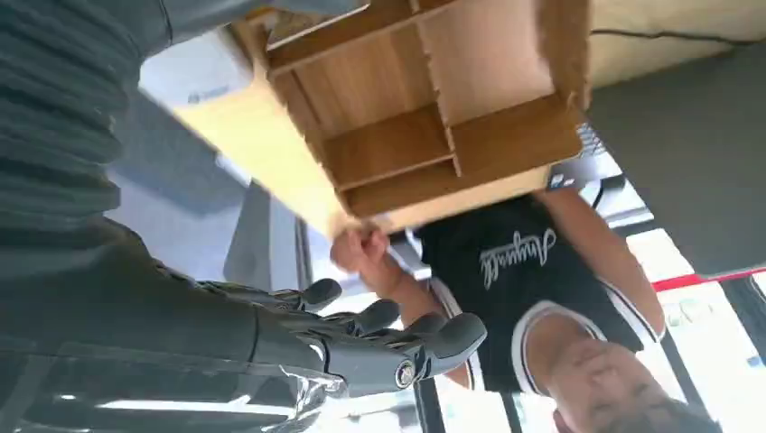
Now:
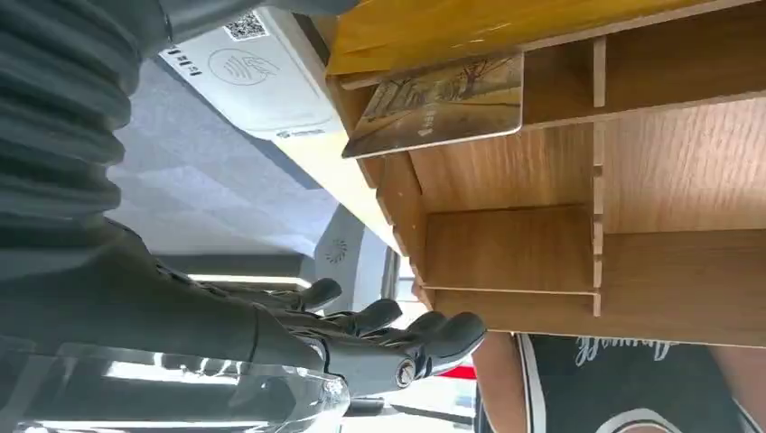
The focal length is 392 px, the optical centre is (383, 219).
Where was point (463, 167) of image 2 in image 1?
[346, 93]
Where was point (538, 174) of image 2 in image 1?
[398, 86]
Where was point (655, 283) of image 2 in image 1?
[488, 145]
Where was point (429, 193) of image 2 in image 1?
[326, 121]
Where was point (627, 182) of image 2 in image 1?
[455, 80]
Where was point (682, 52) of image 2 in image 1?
out of view
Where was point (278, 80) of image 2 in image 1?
[186, 44]
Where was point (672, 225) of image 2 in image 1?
[491, 107]
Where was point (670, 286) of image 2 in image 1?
[497, 144]
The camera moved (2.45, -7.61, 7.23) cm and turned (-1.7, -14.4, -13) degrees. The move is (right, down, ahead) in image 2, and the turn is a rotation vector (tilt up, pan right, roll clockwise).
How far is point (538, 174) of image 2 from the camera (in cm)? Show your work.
Same point in image 1: (398, 86)
Lens distortion: small
Corrected for the turn = (398, 86) rotated by (1.7, 14.4, 13) degrees = (533, 84)
Parallax in y = 84 - 174 = -90 px
Pixels from centre = 84 - 219 = -135 px
Depth = (focal length * move down - pixels from centre * move ahead) / parallax = (392 * (-7.61) - (-135) * 7.23) / (-90) = (-2983.12 - (-976.05)) / (-90) = -2007.07 / (-90) = 22.3 cm
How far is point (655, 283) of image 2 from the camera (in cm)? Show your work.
Same point in image 1: (488, 145)
Lens distortion: small
Corrected for the turn = (488, 145) rotated by (1.7, 14.4, 13) degrees = (622, 164)
Parallax in y = 164 - 283 = -119 px
Pixels from centre = 164 - 219 = -55 px
Depth = (focal length * move down - pixels from centre * move ahead) / parallax = (392 * (-7.61) - (-55) * 7.23) / (-119) = (-2983.12 - (-397.65)) / (-119) = -2585.47 / (-119) = 21.7 cm
